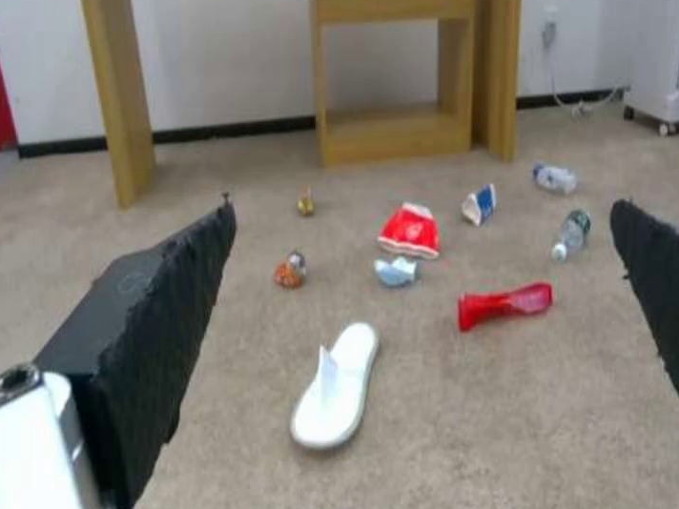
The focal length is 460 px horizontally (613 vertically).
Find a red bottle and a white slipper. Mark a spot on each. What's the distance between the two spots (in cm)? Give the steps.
Red bottle: at (531, 299), depth ≈ 94.5 cm
White slipper: at (331, 406), depth ≈ 71.7 cm
Difference in the image plane ≈ 39.8 cm
Depth difference = 94.5 - 71.7 = 22.8 cm
Straight-line distance = √(difference in the image plane² + depth difference²) = √(39.8² + 22.8²) = 45.9 cm
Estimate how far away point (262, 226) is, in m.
1.317
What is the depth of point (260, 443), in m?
0.706
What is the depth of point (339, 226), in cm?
130.4
